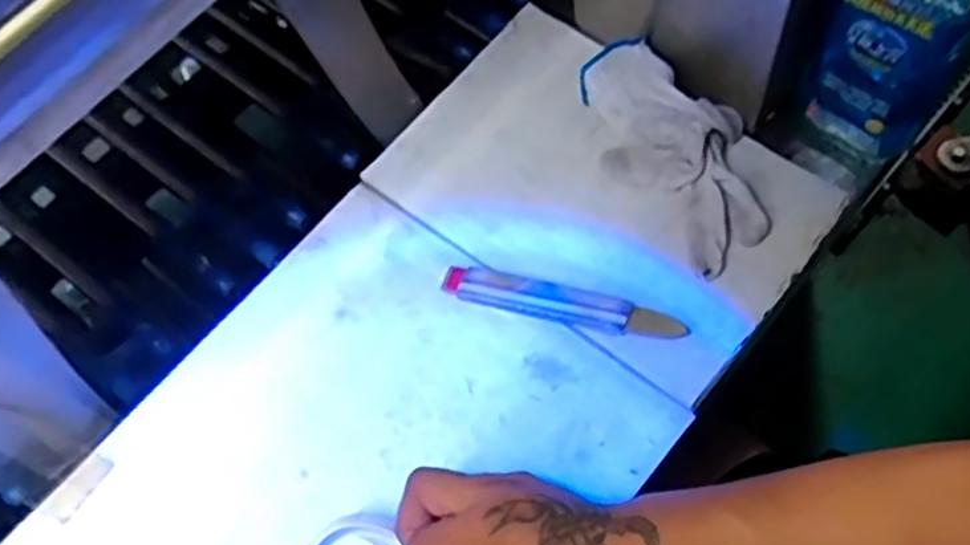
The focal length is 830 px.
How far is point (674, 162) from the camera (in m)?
0.554
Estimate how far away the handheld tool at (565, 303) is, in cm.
55.4
